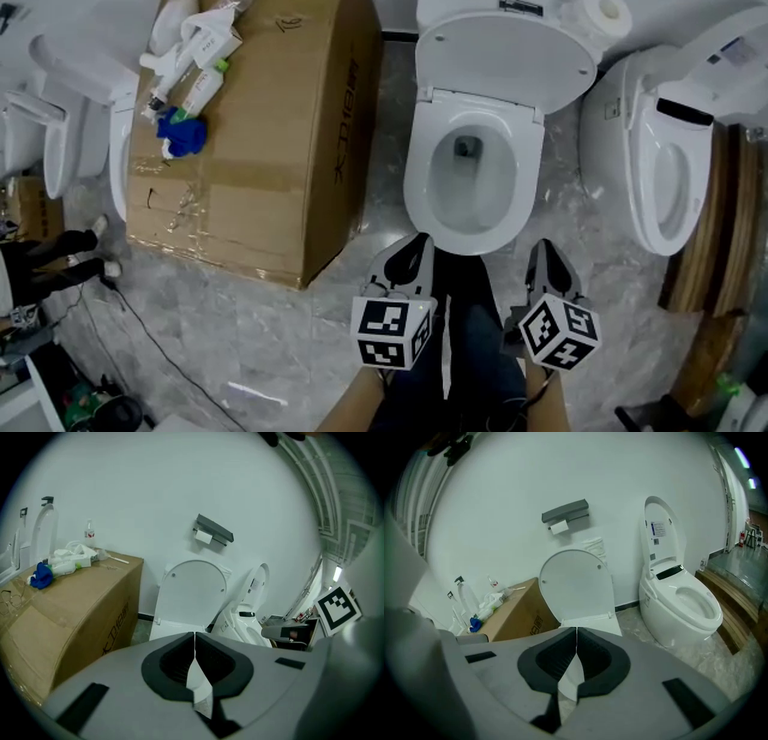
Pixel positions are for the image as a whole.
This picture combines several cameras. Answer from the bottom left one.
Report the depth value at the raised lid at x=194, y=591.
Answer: 462 millimetres.
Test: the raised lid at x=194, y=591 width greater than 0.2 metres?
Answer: Yes.
